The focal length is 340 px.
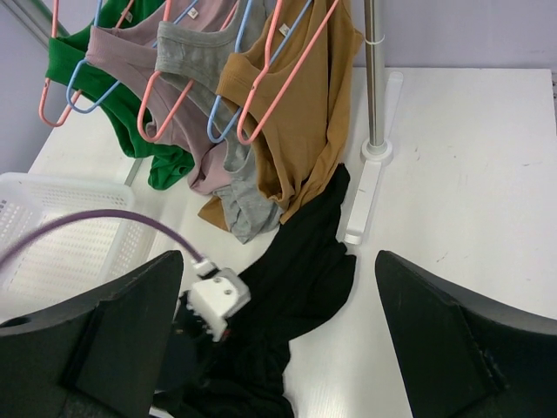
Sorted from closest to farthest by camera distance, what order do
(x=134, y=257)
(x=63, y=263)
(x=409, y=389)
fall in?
(x=409, y=389) < (x=134, y=257) < (x=63, y=263)

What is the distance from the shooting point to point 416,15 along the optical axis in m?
0.60

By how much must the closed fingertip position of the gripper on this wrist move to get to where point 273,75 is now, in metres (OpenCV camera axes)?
(-0.007, -0.160, 0.199)

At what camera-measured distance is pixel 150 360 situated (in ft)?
0.37

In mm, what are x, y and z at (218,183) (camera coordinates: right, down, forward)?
(-112, -52, 606)

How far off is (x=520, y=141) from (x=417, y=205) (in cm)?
21.7

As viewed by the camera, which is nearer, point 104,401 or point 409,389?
point 104,401

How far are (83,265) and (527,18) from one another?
3.024 feet

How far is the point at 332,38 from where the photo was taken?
1.488 ft

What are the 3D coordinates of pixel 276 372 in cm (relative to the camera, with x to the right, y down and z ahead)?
(-0.8, 23.3, 49.5)

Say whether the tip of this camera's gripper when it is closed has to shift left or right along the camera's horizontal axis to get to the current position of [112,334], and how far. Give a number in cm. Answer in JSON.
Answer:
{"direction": "left", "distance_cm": 4.2}

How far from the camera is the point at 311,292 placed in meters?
0.53

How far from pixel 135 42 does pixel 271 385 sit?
1.609 ft

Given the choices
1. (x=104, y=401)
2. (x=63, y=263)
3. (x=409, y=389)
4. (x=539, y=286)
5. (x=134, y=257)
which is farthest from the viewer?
(x=63, y=263)

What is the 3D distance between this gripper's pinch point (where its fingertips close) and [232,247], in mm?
480

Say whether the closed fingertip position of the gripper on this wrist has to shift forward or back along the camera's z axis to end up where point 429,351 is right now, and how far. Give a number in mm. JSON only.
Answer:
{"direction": "back", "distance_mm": 54}

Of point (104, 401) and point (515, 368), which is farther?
point (104, 401)

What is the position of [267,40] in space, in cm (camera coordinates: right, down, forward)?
(-1.4, -16.9, 33.3)

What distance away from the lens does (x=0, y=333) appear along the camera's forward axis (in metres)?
0.06

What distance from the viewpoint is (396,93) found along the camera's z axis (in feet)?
2.18

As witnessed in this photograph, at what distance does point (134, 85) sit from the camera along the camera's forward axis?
16.75 inches

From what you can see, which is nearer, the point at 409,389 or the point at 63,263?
the point at 409,389

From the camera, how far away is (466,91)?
65.4cm

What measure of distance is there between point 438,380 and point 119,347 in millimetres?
86

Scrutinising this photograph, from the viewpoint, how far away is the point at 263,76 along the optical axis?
32.2cm

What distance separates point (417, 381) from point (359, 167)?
0.56m

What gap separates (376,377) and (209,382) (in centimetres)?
24.2
